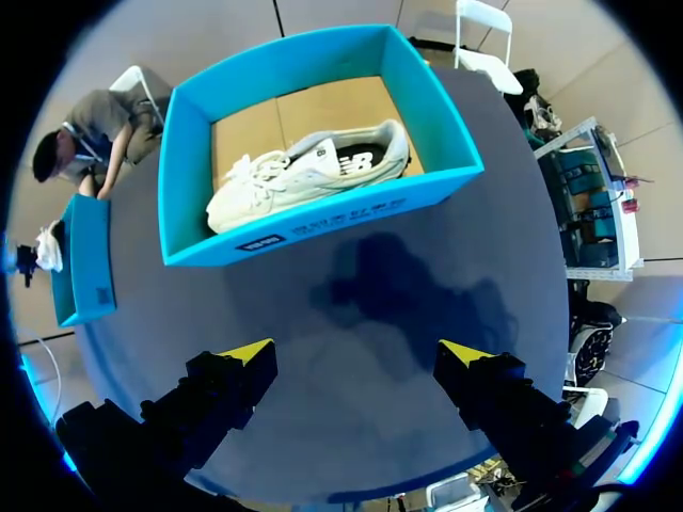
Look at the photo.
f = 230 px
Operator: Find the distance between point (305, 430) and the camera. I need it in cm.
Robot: Approx. 32.3 cm
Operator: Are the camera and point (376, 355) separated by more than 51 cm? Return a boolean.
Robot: False
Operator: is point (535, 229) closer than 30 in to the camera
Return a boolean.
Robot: True
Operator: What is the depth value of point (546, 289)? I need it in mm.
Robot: Approx. 350 mm
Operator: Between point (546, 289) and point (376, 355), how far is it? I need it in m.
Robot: Approx. 0.387 m
